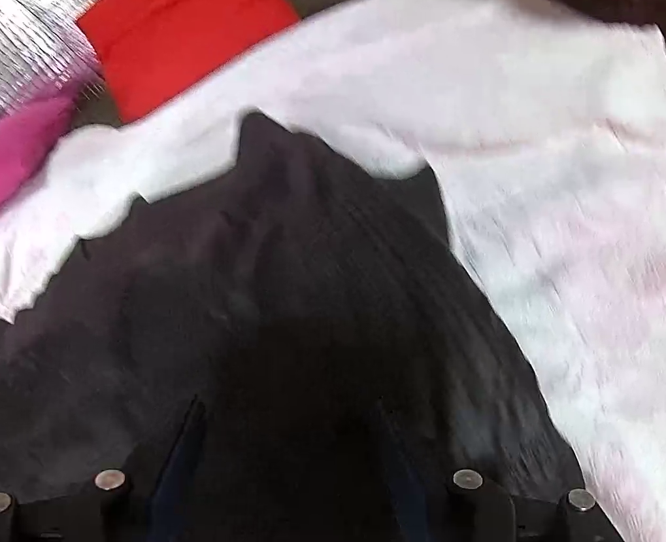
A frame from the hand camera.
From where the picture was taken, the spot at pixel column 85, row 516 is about 55 millimeters away.
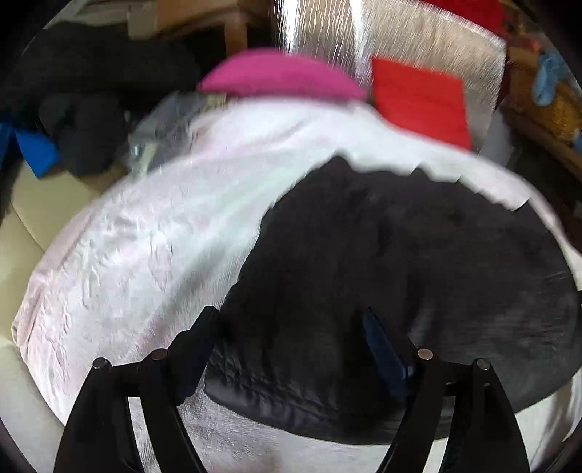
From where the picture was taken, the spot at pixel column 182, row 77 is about 372 millimeters away.
